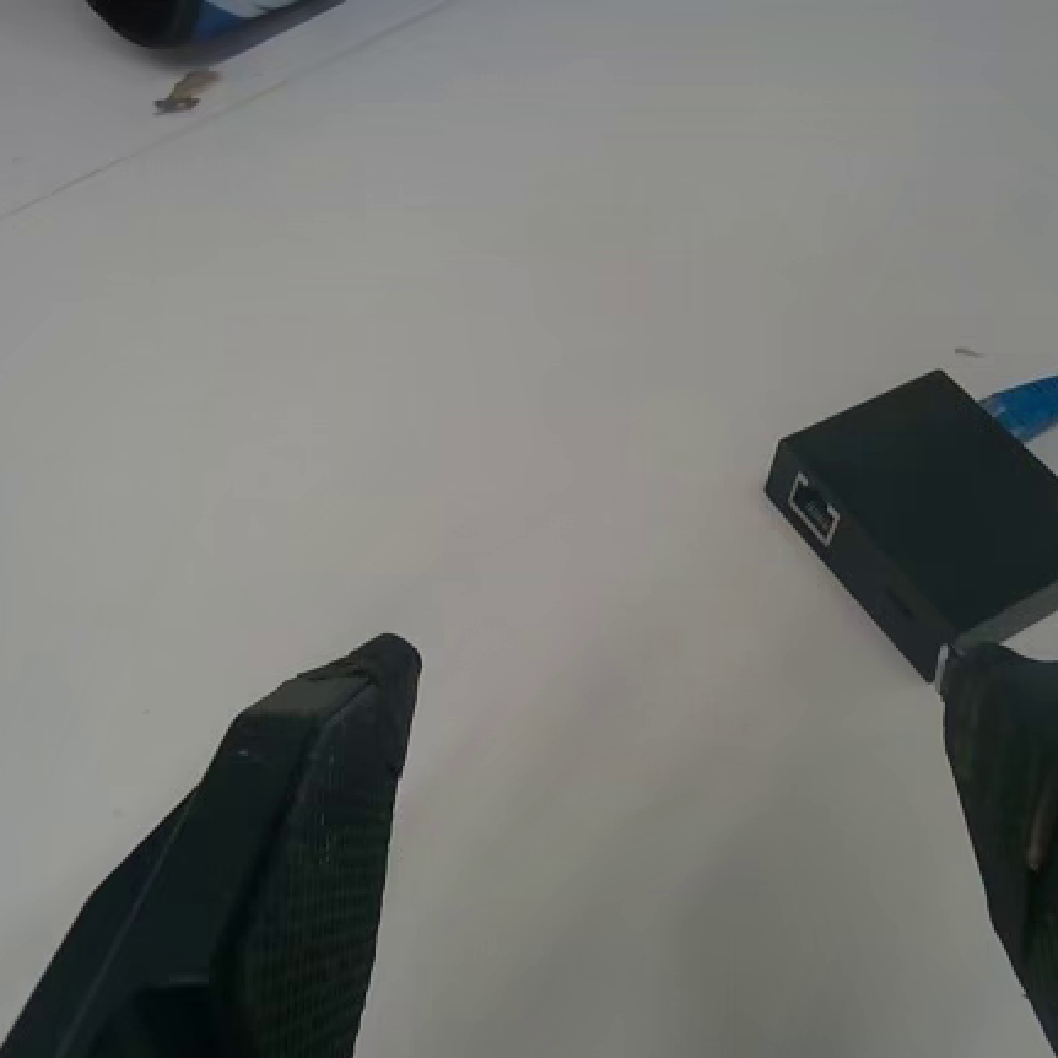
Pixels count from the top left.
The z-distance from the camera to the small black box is 18.9 cm.
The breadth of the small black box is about 5.7 cm.
